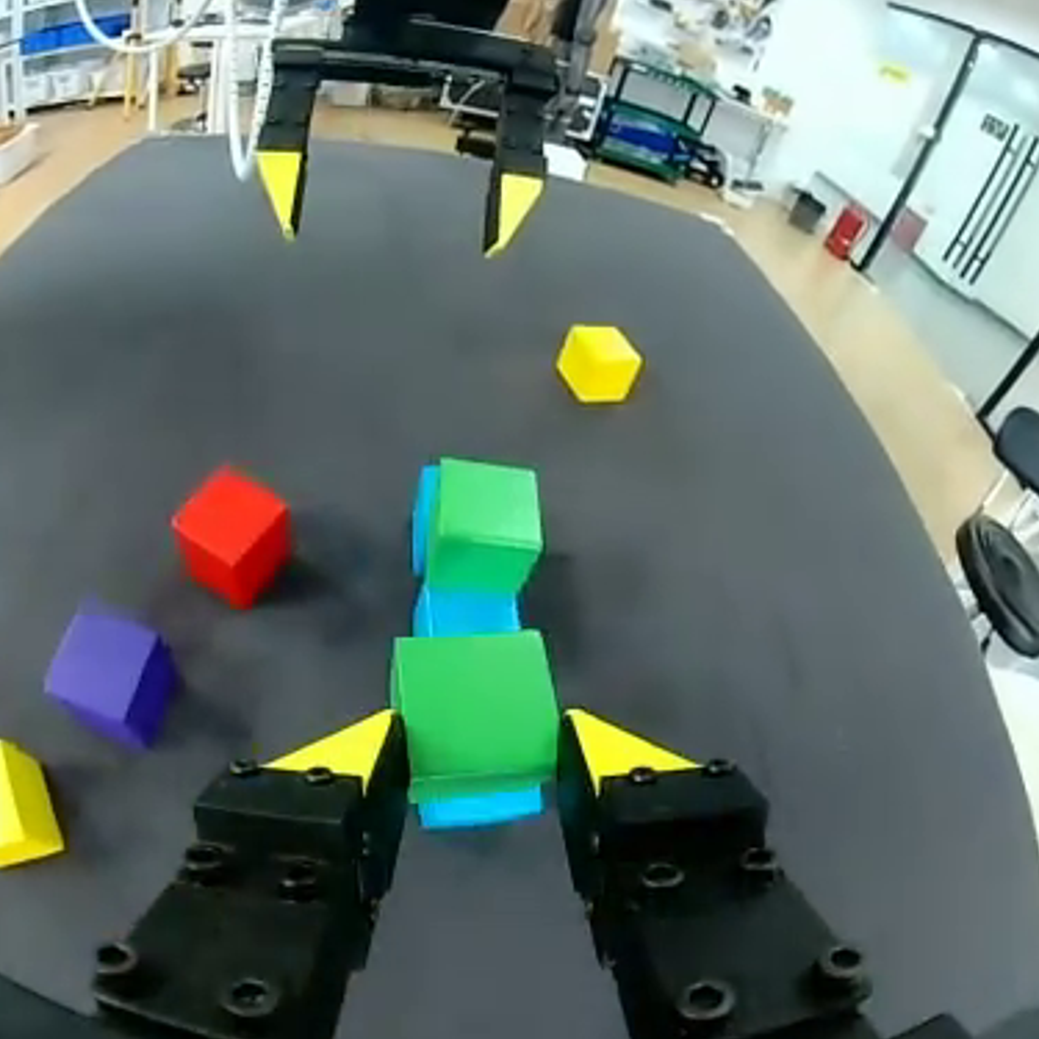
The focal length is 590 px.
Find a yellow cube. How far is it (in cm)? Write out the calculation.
Pixel: (599, 361)
Endpoints: (558, 362), (641, 362)
Size in pixels = 641 - 558 = 83 px
Real size: about 4.5 cm
Distance from the camera = focal length * real size / size in pixels = 590 * 4.5 / 83 = 32.0 cm
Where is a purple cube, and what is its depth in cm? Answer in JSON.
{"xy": [112, 677], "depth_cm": 13.4}
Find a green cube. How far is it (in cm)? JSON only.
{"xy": [475, 699], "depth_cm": 10.4}
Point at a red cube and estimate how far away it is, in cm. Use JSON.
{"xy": [236, 527], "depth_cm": 17.7}
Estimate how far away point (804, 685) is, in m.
0.23
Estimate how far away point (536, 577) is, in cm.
23.2
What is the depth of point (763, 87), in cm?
344.1
